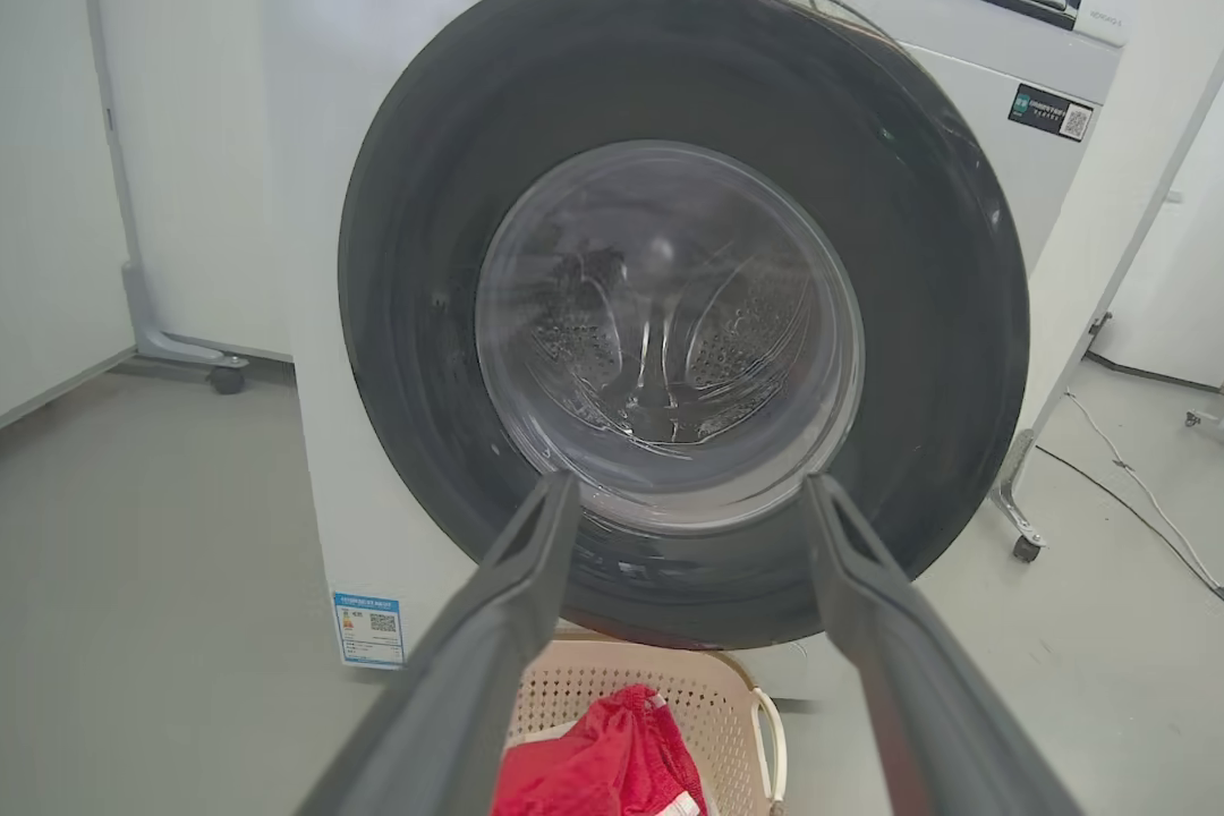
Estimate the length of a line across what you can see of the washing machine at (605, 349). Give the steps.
Physical span: about 52.5 cm
Edge pixels: (294, 349), (1027, 349)
Span in pixels = 1027 - 294 = 733 px
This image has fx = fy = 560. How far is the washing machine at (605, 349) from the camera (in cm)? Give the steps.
Distance = focal length * physical span / span in pixels = 560 * 52.5 / 733 = 40.1 cm
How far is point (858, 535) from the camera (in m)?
0.090
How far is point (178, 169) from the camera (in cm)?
85.5
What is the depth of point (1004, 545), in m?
1.162
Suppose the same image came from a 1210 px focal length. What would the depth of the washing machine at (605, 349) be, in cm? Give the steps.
Distance = focal length * physical span / span in pixels = 1210 * 52.5 / 733 = 86.7 cm
